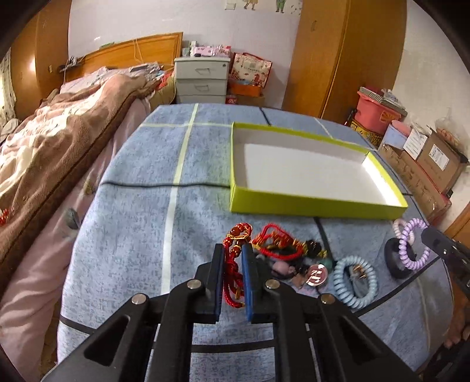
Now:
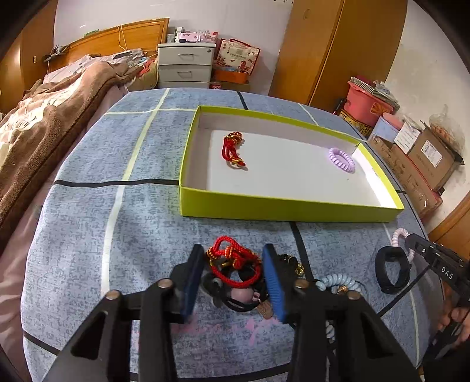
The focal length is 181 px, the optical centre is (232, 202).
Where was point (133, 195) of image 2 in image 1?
[186, 195]
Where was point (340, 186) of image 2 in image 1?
[353, 190]
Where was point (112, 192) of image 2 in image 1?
[166, 192]
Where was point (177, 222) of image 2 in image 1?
[227, 216]
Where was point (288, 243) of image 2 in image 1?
[314, 233]
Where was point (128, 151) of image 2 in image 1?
[174, 159]
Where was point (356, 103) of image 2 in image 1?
[366, 112]
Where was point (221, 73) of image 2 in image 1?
[236, 86]
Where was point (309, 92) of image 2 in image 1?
[321, 103]
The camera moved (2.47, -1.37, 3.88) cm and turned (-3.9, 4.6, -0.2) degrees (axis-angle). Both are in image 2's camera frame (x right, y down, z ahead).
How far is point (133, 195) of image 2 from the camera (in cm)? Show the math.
Same point in image 1: (186, 195)
Lens distortion: too large to triangulate
Estimated depth ≈ 14.3 cm
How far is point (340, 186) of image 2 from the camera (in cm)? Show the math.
Same point in image 1: (353, 190)
Lens distortion: too large to triangulate
Estimated depth ≈ 20.3 cm
